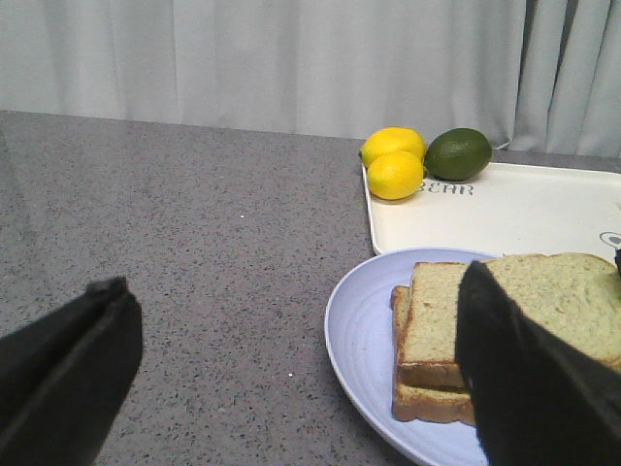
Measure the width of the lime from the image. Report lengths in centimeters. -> around 8.2 cm
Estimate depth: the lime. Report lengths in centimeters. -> around 59.9 cm
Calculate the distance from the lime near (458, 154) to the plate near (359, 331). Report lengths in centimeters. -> around 32.3 cm
